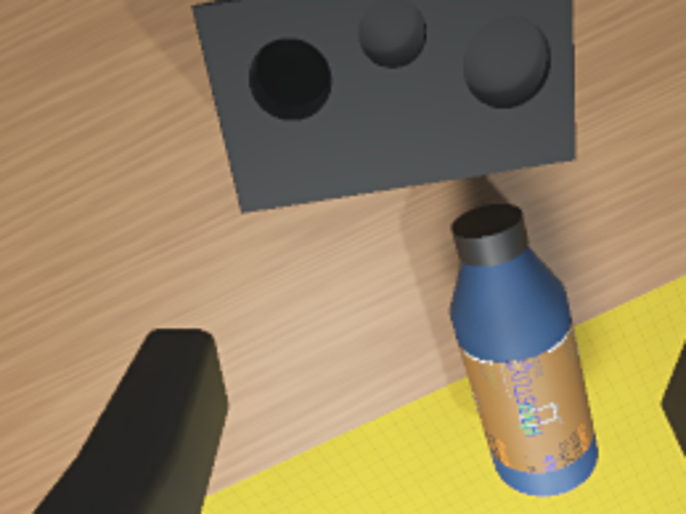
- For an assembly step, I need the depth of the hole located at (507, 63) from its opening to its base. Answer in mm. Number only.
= 4
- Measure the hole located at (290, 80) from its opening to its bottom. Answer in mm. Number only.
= 26
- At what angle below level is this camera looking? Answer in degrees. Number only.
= 65
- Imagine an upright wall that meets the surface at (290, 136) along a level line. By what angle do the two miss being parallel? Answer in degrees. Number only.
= 90
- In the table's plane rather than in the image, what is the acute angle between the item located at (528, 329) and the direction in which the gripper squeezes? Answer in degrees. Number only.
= 73
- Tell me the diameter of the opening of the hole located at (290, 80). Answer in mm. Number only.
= 25
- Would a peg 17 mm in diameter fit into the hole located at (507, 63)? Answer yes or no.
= yes
